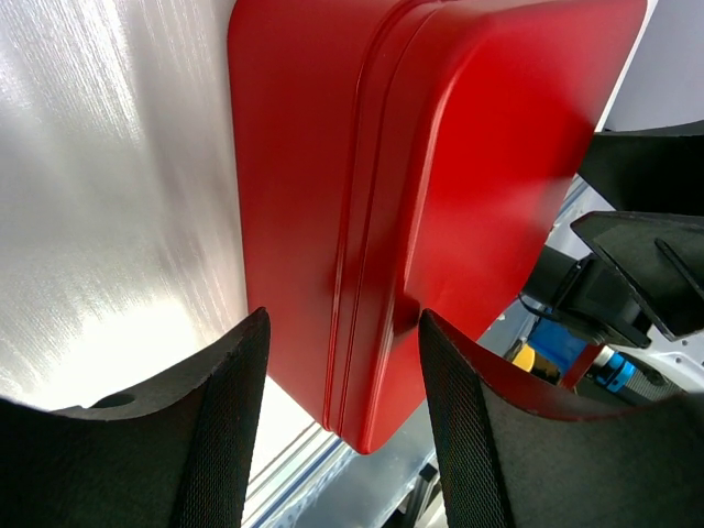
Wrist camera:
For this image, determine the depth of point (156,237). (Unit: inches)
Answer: Measured from the camera, point (156,237) is 5.6 in away.
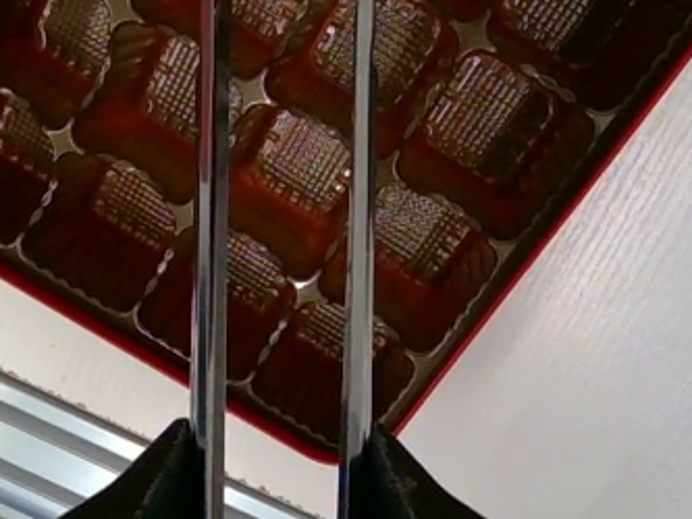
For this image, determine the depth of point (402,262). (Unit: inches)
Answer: Measured from the camera, point (402,262) is 11.1 in away.
